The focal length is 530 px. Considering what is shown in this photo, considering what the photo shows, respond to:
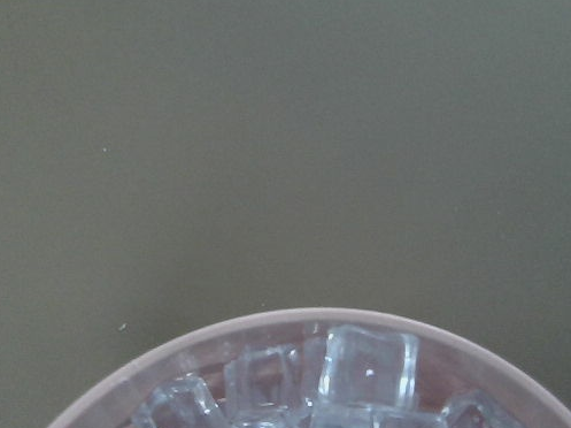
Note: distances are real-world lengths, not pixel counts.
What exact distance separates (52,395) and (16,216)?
0.260 feet

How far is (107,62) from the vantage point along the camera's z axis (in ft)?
0.834

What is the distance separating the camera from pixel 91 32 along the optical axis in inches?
10.09

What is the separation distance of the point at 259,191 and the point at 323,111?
0.049 m

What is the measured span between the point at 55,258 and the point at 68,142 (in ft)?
0.173

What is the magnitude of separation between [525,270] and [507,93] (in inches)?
3.41

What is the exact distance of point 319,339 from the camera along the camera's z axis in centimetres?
16.2

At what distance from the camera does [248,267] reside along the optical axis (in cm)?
24.1

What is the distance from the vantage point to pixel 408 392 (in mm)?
165

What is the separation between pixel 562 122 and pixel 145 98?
7.90 inches

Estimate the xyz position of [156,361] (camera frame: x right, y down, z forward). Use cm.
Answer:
(-3.7, 4.3, 15.4)

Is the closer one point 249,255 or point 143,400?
point 143,400

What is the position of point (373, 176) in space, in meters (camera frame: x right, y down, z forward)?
(0.042, -0.018, 0.251)

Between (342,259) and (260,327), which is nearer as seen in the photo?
(260,327)

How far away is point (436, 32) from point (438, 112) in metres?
0.040

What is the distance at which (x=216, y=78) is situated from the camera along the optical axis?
0.255 m

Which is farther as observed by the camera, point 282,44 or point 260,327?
point 282,44

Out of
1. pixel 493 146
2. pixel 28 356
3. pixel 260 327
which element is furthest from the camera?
pixel 493 146

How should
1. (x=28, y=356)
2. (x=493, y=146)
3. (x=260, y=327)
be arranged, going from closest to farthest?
(x=260, y=327) < (x=28, y=356) < (x=493, y=146)

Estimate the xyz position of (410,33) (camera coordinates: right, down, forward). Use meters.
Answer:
(0.061, -0.088, 0.263)

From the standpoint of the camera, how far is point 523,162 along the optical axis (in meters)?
0.255

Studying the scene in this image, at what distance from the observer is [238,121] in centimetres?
25.2

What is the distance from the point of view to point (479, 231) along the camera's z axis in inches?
9.79
